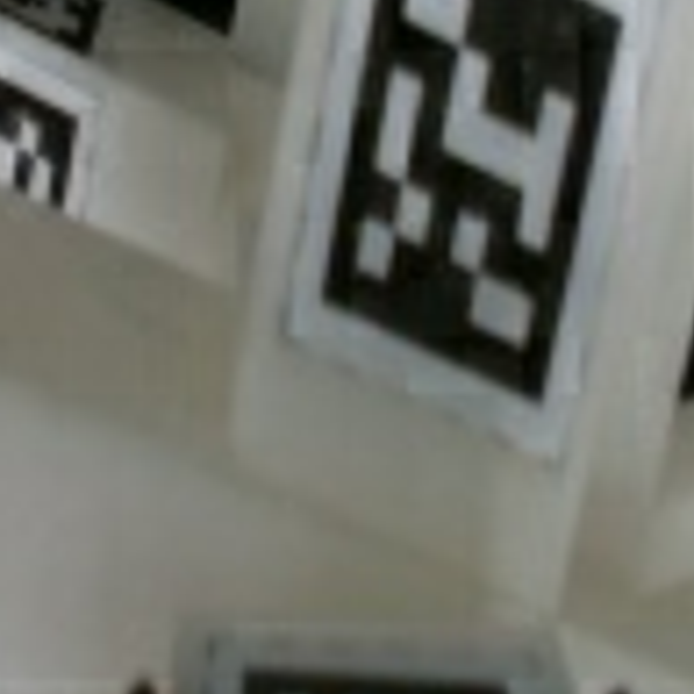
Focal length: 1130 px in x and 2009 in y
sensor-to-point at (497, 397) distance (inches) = 3.9
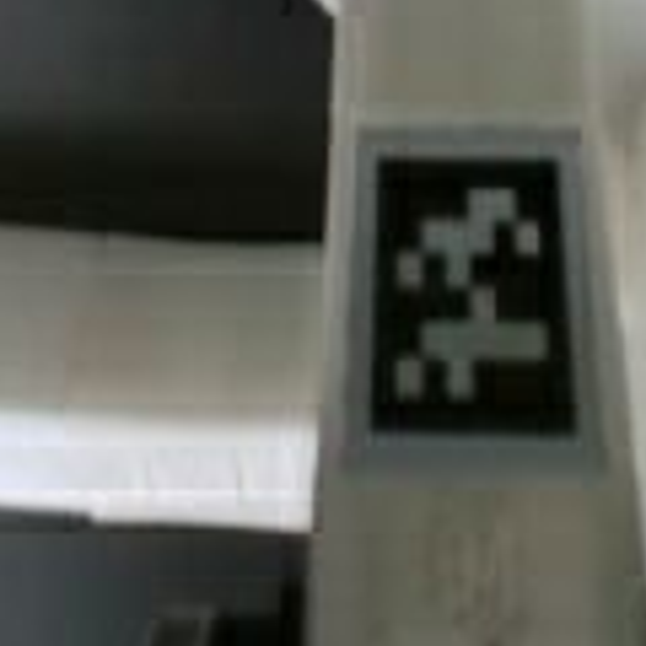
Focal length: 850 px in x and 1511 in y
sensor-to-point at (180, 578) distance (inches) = 10.8
